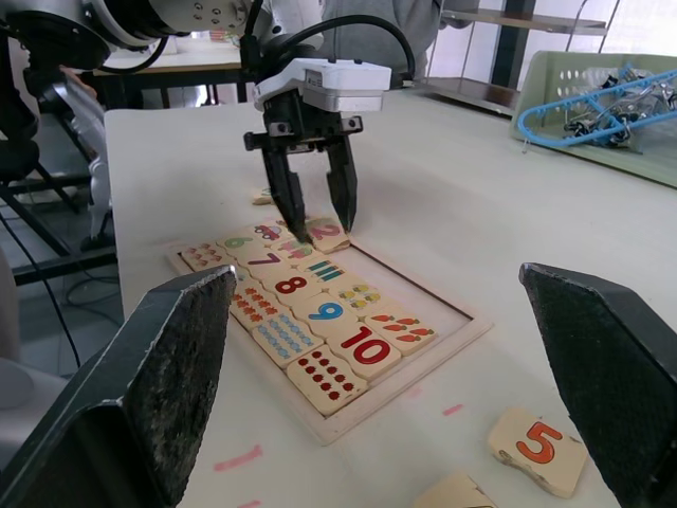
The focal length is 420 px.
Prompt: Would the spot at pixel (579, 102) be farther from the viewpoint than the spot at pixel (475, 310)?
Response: yes

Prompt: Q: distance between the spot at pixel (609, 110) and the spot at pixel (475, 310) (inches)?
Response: 17.4 in

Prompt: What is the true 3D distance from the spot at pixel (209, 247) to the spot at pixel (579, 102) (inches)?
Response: 20.3 in

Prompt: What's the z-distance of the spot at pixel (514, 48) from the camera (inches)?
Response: 36.1 in

